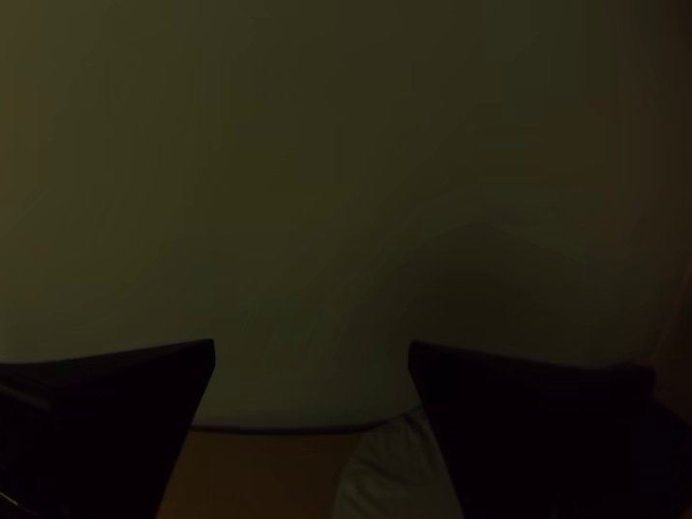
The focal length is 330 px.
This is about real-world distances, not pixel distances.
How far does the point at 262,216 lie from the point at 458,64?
1.011 feet

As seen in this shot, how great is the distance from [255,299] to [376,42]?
34.5cm

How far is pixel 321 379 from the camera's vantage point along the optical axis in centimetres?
47.6

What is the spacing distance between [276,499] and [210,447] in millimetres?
139

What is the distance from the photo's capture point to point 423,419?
1.678 ft

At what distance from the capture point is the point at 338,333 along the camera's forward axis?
0.450 meters

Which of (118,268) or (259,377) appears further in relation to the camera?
(259,377)

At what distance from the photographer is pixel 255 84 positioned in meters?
0.313

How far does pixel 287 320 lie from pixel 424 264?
0.195 meters

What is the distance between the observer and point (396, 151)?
37.3 cm

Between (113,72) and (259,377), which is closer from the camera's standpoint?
(113,72)

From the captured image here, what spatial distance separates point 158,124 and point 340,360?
1.300 feet

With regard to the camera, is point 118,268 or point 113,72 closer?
point 113,72

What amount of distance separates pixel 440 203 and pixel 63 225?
1.615ft

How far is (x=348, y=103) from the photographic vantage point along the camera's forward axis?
0.342 metres

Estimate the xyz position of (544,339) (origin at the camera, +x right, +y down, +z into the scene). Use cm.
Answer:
(39.1, 15.3, 55.2)

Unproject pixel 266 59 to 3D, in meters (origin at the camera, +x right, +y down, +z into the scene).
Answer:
(-0.080, -0.218, 0.305)

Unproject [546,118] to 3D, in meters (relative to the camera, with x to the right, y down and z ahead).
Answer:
(0.300, -0.205, 0.392)

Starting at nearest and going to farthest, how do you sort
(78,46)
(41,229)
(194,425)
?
(78,46) → (41,229) → (194,425)

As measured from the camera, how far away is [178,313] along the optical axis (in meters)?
0.391

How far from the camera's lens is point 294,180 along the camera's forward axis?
14.24 inches

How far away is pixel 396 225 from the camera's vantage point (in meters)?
0.408

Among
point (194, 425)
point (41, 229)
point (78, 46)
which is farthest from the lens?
point (194, 425)
